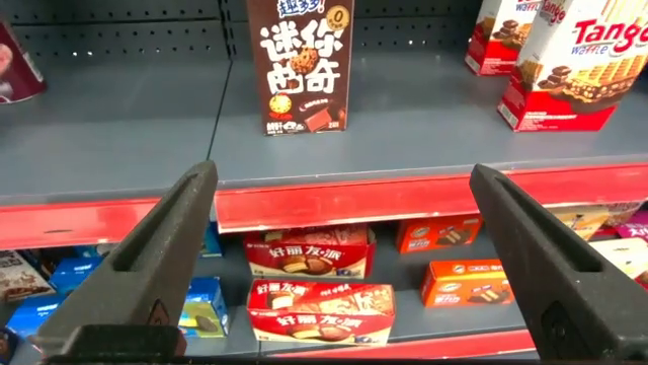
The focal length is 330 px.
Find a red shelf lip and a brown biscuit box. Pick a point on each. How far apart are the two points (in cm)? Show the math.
Red shelf lip: at (509, 341), depth: about 53.4 cm
Brown biscuit box: at (300, 29), depth: about 25.6 cm
Offset in the image plane: about 49.2 cm
Depth offset = 53.4 - 25.6 = 27.8 cm
Distance = sqrt(offset in the image plane^2 + depth offset^2) = sqrt(49.2^2 + 27.8^2) = 56.5 cm
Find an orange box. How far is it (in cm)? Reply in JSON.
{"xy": [464, 282], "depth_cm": 50.5}
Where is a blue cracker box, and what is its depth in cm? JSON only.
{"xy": [204, 317], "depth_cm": 50.1}
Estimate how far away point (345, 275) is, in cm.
59.3
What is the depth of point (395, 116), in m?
0.33
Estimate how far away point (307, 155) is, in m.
0.29
